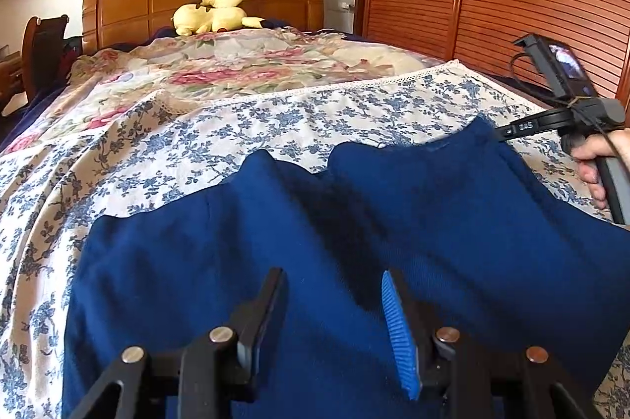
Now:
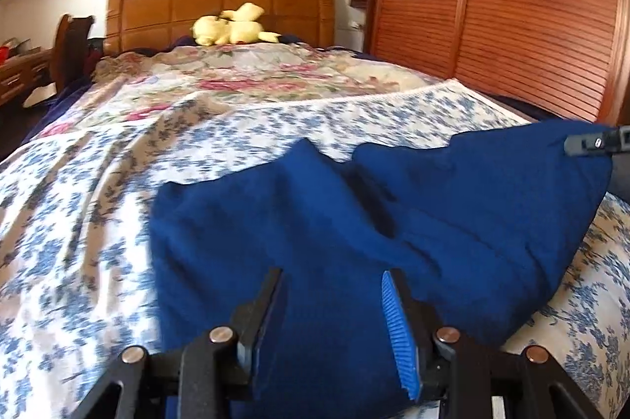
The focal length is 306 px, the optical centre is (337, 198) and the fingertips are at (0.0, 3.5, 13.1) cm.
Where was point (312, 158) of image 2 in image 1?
[268, 176]
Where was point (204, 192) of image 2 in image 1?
[141, 230]
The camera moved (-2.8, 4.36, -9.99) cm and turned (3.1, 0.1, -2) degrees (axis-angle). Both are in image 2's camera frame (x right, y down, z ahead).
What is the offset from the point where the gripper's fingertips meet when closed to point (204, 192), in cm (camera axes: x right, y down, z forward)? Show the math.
In image 1: (141, 230)
Lens distortion: too large to triangulate
Estimated depth ≈ 30.8 cm
Right of the camera ≈ -14.4 cm
Down from the camera ≈ -0.6 cm
From the fingertips = (right, down, depth) − fingertips = (-14.4, -0.6, 30.8) − (0.0, 3.5, 13.1) = (-14.4, -4.1, 17.7) cm
Between the fingers? no
